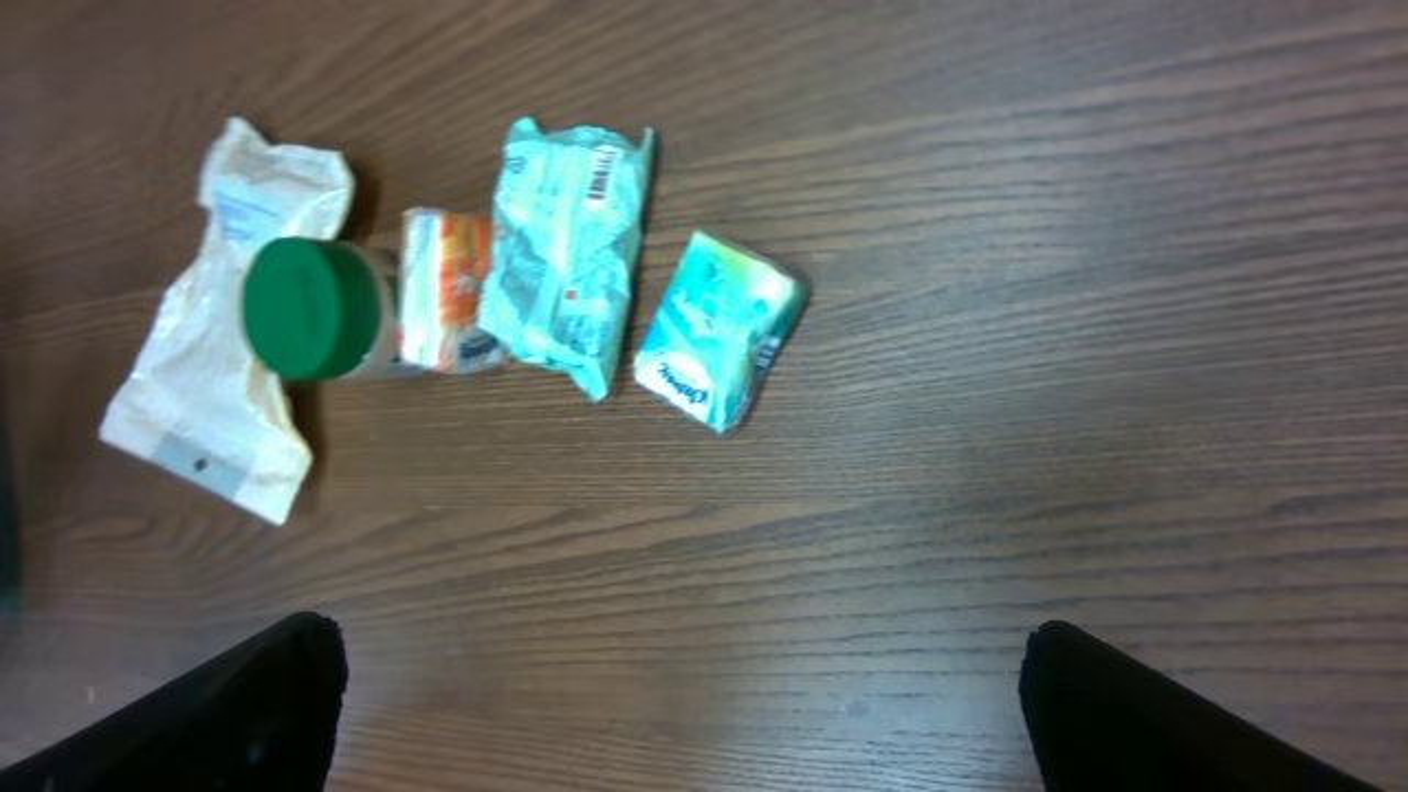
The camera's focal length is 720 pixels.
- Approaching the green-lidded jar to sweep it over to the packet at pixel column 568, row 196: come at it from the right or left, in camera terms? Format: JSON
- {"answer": "left"}
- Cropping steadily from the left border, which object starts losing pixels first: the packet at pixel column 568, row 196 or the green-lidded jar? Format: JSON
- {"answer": "the green-lidded jar"}
